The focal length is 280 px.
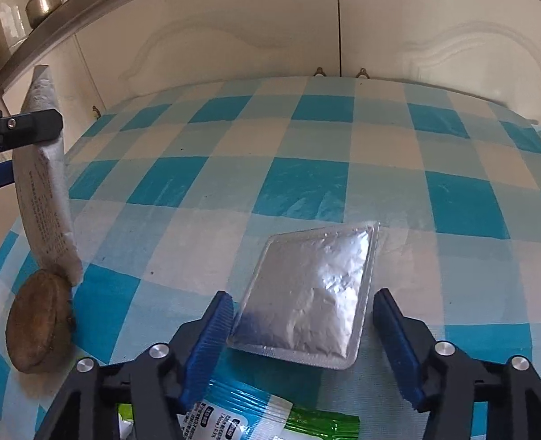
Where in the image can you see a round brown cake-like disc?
(39, 324)

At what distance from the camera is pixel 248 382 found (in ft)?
0.34

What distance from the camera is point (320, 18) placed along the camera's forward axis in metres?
0.24

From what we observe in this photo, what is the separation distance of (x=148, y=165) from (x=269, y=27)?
0.20 metres

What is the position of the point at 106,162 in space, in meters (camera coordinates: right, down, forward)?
(-0.175, -0.060, 0.248)

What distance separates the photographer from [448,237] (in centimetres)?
13.2

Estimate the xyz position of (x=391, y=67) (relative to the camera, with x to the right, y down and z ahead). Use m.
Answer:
(0.136, -0.182, 0.266)

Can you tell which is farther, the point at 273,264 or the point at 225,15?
the point at 225,15

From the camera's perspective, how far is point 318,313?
0.10 meters

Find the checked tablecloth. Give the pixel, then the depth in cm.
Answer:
[304, 186], 17.5 cm

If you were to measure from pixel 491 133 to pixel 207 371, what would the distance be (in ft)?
0.94

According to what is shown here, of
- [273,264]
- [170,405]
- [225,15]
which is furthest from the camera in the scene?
[225,15]

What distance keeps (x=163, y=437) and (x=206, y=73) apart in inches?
14.90

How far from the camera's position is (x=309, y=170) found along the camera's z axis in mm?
183

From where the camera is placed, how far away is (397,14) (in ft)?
0.69

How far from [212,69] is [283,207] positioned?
261 mm

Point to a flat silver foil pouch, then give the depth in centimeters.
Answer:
(311, 297), 10.6 centimeters

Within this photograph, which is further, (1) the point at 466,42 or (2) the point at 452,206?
(1) the point at 466,42

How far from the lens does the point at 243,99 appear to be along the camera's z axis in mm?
276

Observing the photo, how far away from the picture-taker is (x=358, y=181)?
0.558 ft
